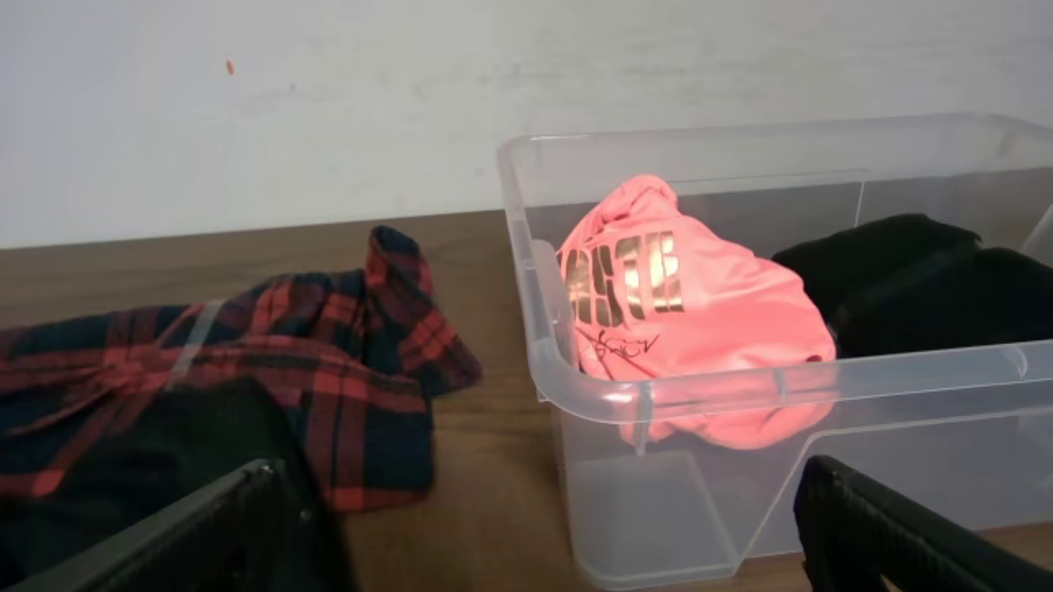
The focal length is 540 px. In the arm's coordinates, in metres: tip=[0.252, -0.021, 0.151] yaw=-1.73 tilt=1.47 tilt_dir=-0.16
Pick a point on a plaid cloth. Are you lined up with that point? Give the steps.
Plaid cloth: pixel (341, 337)
Going straight down, the gripper lands: below the picture
Gap right in the picture ≈ -0.120 m
Gap up in the picture ≈ 0.209 m
Picture right, in the arm's axes = (cos(yaw), sin(yaw)) = (cos(-1.73), sin(-1.73)) = (-0.159, -0.987)
Picture up, in the arm's axes = (-sin(yaw), cos(yaw)) = (0.987, -0.159)
Move = gap right · picture right + gap up · picture up = -0.120 · (-0.159, -0.987) + 0.209 · (0.987, -0.159) = (0.225, 0.085) m
New position = tip + move = (0.252, -0.021) + (0.225, 0.085) = (0.477, 0.064) m
Distance to move = √(0.225² + 0.085²) = 0.241 m
Lined up (within 0.02 m)? 0.241 ≥ 0.02, so no
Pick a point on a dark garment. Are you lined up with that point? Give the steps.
Dark garment: pixel (214, 428)
Going straight down, the gripper lands: below the picture
Gap right in the picture ≈ -0.151 m
Gap up in the picture ≈ 0.119 m
Picture right, in the arm's axes = (cos(yaw), sin(yaw)) = (cos(-1.73), sin(-1.73)) = (-0.159, -0.987)
Picture up, in the arm's axes = (-sin(yaw), cos(yaw)) = (0.987, -0.159)
Move = gap right · picture right + gap up · picture up = -0.151 · (-0.159, -0.987) + 0.119 · (0.987, -0.159) = (0.141, 0.130) m
New position = tip + move = (0.252, -0.021) + (0.141, 0.130) = (0.393, 0.109) m
Distance to move = √(0.141² + 0.130²) = 0.192 m
Lined up (within 0.02 m)? 0.192 ≥ 0.02, so no
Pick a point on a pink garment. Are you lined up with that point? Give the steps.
Pink garment: pixel (655, 278)
Going straight down, the gripper lands: below the picture
Gap right in the picture ≈ 0.081 m
Gap up in the picture ≈ 0.240 m
Picture right, in the arm's axes = (cos(yaw), sin(yaw)) = (cos(-1.73), sin(-1.73)) = (-0.159, -0.987)
Picture up, in the arm's axes = (-sin(yaw), cos(yaw)) = (0.987, -0.159)
Move = gap right · picture right + gap up · picture up = 0.081 · (-0.159, -0.987) + 0.240 · (0.987, -0.159) = (0.224, -0.118) m
New position = tip + move = (0.252, -0.021) + (0.224, -0.118) = (0.476, -0.139) m
Distance to move = √(0.224² + (-0.118)²) = 0.253 m
Lined up (within 0.02 m)? 0.253 ≥ 0.02, so no
